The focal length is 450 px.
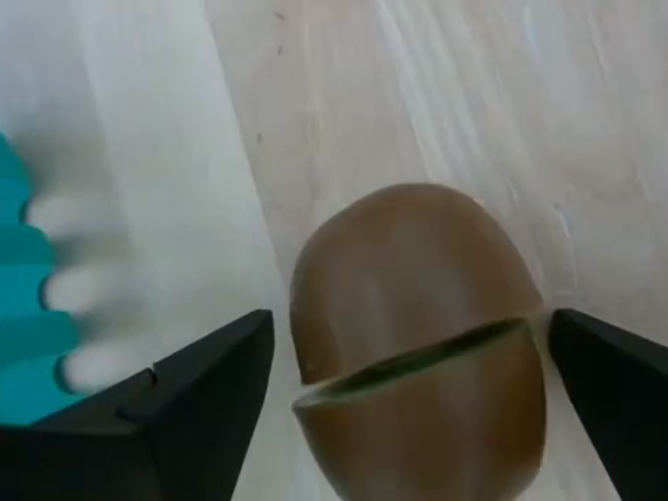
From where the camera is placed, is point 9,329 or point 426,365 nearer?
point 426,365

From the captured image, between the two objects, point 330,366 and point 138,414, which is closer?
point 138,414

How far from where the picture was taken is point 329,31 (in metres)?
0.117

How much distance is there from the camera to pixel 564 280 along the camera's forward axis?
0.321 ft

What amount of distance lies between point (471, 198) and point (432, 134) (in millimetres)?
19

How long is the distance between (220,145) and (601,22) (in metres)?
0.099

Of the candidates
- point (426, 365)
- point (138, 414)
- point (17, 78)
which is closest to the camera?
point (138, 414)

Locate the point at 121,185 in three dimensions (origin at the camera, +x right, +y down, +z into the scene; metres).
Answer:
(-0.063, -0.019, 0.140)

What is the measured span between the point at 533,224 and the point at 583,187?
0.044 feet

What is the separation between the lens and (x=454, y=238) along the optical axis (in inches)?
3.55

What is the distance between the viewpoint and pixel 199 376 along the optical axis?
7.4 centimetres

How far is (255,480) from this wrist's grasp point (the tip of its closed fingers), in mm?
64

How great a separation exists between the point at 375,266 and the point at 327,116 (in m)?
0.047

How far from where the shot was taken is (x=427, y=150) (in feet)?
0.355

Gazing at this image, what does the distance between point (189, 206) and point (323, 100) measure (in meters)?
0.048

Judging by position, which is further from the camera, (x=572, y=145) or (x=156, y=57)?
(x=156, y=57)

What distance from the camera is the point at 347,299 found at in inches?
3.60

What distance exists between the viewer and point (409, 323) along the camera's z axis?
0.282 feet

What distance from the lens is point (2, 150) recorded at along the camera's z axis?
14.9 cm

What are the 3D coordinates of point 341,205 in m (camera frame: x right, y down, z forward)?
(0.002, -0.012, 0.116)

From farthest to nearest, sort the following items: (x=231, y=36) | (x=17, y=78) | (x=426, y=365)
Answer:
1. (x=17, y=78)
2. (x=231, y=36)
3. (x=426, y=365)

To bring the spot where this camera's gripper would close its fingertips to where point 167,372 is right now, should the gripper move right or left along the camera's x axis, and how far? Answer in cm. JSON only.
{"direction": "left", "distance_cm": 4.7}

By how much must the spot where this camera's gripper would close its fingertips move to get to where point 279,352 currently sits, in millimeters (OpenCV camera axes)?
(-35, 7, 15)

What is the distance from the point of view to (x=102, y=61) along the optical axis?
142 mm

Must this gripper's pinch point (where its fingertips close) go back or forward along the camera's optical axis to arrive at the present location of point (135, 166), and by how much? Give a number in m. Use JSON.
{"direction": "forward", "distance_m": 0.030}

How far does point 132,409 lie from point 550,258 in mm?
87

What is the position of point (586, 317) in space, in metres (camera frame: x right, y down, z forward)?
(0.055, 0.015, 0.094)
